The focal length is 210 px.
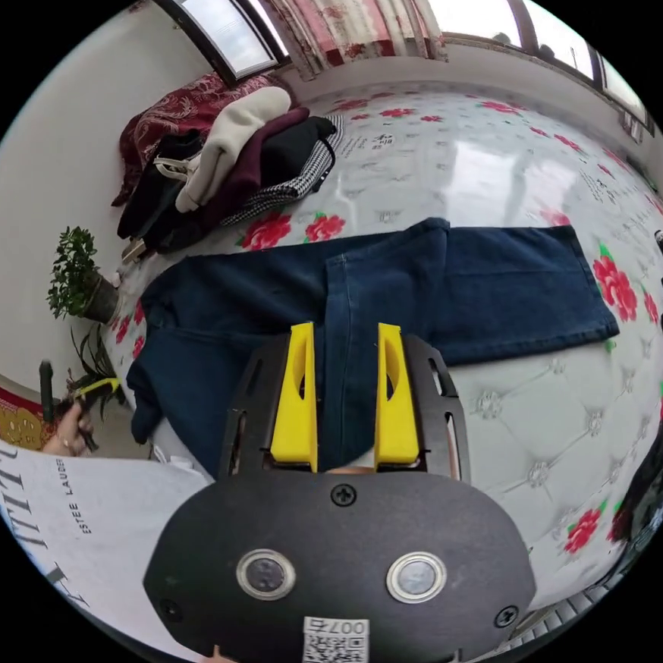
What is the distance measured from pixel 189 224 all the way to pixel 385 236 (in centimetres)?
57.1

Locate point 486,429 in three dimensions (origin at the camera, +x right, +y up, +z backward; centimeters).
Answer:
(17.8, -11.3, -19.0)

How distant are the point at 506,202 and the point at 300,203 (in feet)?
1.46

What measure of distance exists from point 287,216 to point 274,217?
4.5 centimetres

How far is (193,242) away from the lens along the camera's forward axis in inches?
22.56

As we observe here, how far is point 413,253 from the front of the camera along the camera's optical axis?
0.947ft

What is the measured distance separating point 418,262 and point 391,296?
6.7cm

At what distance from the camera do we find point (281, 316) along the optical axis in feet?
1.06

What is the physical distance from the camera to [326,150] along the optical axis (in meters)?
0.47

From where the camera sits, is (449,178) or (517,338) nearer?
(517,338)

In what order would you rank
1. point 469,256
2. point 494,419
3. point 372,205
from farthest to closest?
point 372,205 > point 469,256 > point 494,419

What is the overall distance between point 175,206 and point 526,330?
32.25 inches

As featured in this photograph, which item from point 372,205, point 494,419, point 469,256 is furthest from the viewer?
point 372,205

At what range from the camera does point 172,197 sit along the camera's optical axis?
430 millimetres

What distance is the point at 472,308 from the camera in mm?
240

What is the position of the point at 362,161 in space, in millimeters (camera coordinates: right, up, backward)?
(79, 442, -449)

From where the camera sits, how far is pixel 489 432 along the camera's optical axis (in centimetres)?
18.8

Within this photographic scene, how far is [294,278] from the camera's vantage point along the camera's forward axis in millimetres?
345

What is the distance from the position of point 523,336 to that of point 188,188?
720 mm

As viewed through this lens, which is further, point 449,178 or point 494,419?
point 449,178

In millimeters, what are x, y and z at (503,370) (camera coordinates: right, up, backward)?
(208, -48, -205)

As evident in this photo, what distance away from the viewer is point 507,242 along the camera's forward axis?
0.811 ft

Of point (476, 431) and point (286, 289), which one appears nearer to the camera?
point (476, 431)
